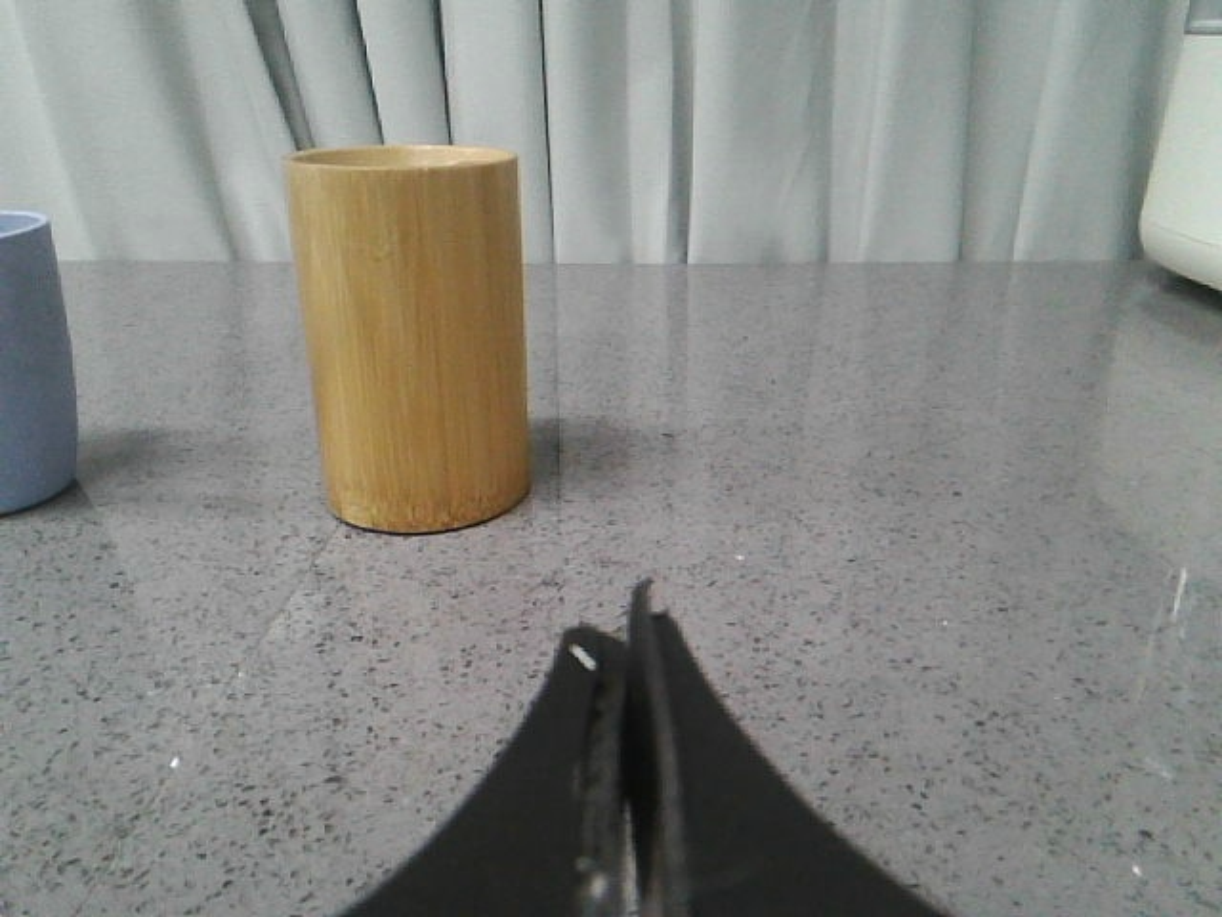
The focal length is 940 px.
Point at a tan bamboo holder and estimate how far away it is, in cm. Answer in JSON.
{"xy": [405, 230], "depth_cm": 30.4}
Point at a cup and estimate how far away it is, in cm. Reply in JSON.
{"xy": [35, 348], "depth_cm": 35.1}
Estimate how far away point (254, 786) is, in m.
0.23
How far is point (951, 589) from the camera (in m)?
0.31
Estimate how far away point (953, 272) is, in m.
0.71
